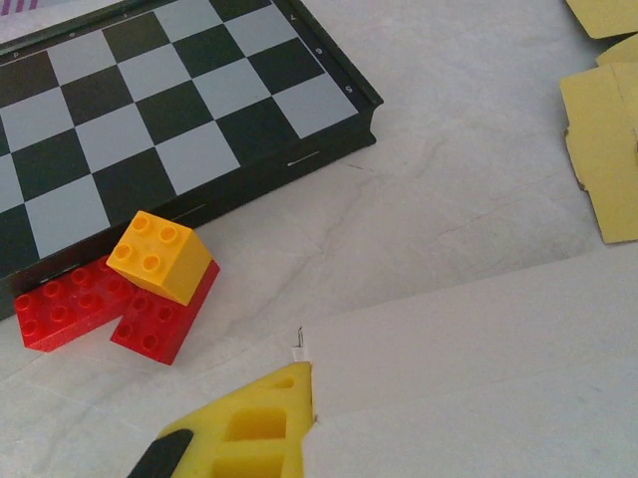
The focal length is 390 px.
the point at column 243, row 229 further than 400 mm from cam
no

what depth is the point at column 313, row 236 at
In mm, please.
253 mm

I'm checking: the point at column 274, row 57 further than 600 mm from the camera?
no

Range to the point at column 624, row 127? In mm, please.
256 mm

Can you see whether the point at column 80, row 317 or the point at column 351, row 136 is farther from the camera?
the point at column 351, row 136

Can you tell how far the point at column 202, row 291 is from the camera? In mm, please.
231 mm

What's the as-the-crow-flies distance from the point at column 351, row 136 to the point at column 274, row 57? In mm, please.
76 mm

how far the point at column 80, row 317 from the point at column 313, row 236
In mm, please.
143 mm

